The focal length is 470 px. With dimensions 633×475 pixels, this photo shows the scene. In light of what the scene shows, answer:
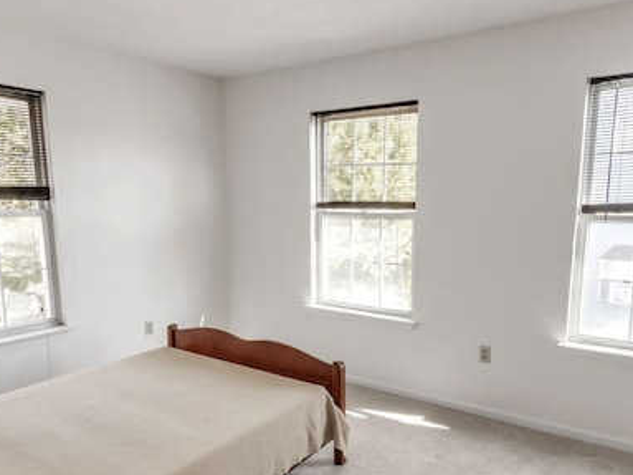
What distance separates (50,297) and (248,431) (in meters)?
2.06

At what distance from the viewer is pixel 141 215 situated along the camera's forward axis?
12.1ft

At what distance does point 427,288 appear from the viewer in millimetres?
3186

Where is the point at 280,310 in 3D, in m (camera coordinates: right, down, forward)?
(-0.30, 0.63, 4.00)

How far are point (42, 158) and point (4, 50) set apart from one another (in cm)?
62

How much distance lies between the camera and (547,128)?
2.69m

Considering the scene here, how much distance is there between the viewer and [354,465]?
241 centimetres

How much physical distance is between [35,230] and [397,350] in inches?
101

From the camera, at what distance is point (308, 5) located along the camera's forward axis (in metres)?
2.64

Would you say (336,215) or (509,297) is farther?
(336,215)

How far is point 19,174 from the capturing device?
3.10 m

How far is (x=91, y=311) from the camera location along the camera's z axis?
341 cm

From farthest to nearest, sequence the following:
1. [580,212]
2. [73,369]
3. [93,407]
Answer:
[73,369] → [580,212] → [93,407]

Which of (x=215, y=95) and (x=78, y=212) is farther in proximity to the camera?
(x=215, y=95)

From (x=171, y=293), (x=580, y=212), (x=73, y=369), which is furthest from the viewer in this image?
(x=171, y=293)

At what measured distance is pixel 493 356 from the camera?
2.92m

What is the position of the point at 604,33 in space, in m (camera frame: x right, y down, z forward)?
(1.53, -1.07, 2.52)

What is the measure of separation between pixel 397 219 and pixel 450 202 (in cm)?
45

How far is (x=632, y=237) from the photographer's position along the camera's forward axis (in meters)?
2.51

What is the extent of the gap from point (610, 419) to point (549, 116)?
1761 millimetres

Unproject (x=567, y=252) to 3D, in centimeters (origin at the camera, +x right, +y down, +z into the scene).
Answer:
(145, 9, 264)

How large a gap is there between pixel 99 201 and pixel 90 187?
0.36 ft

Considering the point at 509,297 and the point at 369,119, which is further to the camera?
the point at 369,119
